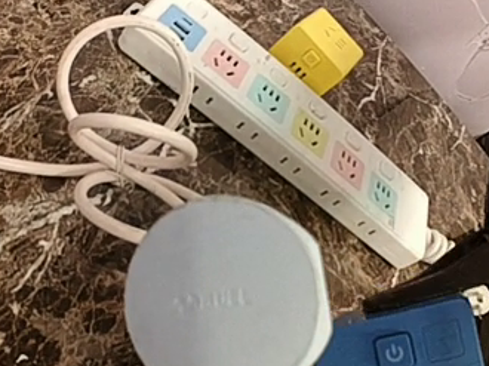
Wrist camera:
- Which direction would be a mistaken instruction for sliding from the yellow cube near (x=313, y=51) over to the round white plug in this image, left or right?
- right
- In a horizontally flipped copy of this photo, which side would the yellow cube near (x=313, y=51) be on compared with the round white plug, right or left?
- left
